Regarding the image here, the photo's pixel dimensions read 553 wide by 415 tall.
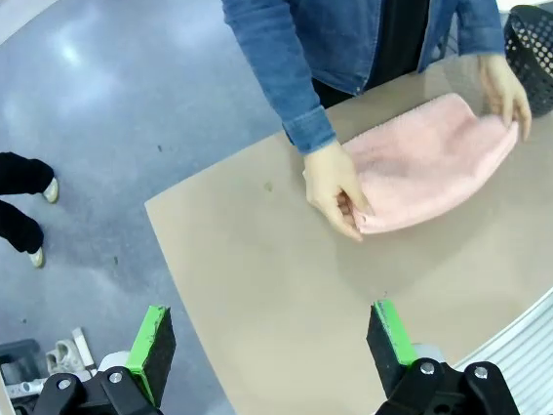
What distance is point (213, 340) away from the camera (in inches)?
25.48

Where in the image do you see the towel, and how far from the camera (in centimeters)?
(420, 165), 66.4 centimeters

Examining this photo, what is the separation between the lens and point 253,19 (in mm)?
469

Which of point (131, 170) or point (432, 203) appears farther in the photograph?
point (131, 170)

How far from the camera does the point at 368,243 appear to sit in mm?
671

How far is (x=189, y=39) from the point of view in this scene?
197.7 centimetres

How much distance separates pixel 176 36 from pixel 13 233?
4.921 ft

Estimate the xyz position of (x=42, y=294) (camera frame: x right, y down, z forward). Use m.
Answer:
(-1.305, 0.479, 1.632)

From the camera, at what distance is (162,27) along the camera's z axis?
2041mm

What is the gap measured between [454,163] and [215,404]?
141.8cm

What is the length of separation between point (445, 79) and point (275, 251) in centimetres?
57.7

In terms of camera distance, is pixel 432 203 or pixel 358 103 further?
pixel 358 103

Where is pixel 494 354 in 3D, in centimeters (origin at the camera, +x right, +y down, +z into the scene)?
(54.2, 36.1, 70.5)

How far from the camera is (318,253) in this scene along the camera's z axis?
0.68 m

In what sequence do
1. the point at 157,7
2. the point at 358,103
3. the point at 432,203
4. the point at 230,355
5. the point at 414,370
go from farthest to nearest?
the point at 157,7
the point at 358,103
the point at 230,355
the point at 432,203
the point at 414,370

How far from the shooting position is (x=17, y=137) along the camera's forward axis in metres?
1.94

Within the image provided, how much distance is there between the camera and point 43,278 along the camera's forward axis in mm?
1655

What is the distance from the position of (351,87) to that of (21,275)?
2.02m
